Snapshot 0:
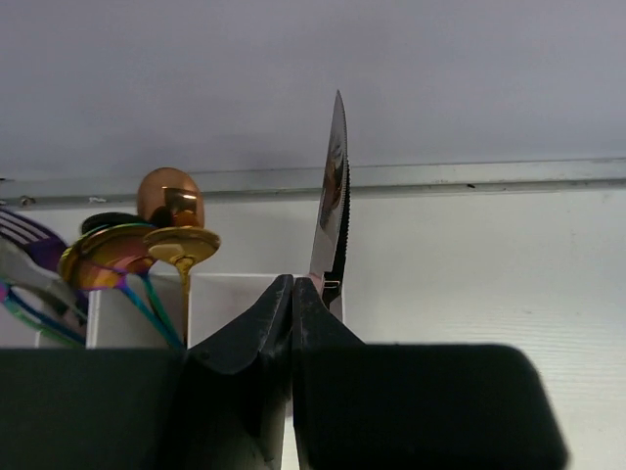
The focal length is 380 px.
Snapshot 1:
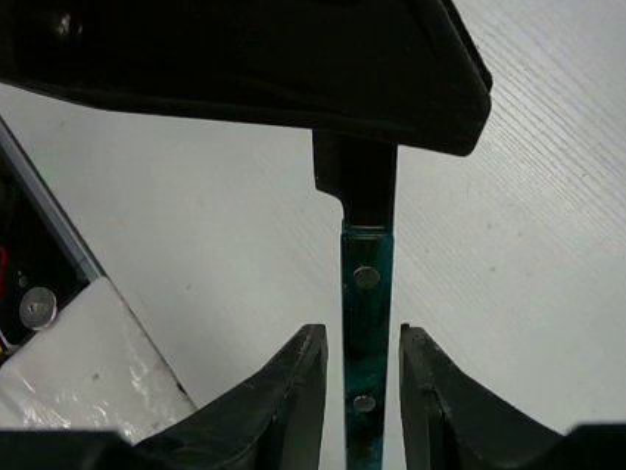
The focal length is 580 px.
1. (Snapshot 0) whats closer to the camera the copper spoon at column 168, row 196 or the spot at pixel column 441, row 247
the copper spoon at column 168, row 196
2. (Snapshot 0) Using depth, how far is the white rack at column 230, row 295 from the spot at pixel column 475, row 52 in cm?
approx. 22.3 cm
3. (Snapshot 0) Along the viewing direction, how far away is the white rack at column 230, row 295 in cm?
approx. 27.9 cm
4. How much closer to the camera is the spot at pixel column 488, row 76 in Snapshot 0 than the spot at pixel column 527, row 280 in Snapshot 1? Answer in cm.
7.7 cm
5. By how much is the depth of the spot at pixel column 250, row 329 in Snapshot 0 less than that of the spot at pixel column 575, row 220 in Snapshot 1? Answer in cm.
22.6 cm
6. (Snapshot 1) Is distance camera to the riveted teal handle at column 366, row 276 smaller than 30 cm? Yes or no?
yes
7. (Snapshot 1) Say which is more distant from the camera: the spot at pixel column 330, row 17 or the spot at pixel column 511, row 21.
the spot at pixel column 511, row 21
